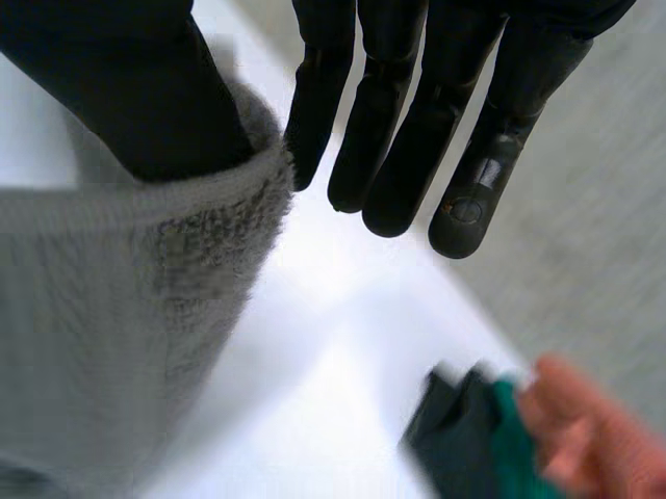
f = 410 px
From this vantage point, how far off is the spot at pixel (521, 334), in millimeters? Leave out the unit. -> 712
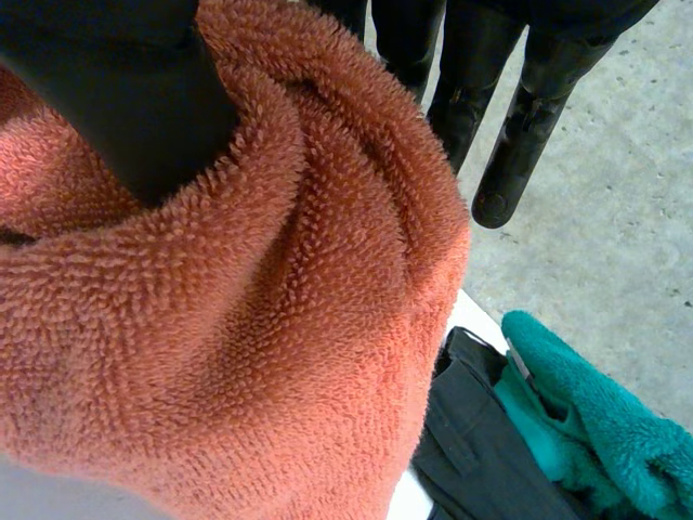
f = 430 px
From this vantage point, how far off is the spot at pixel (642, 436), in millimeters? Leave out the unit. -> 224
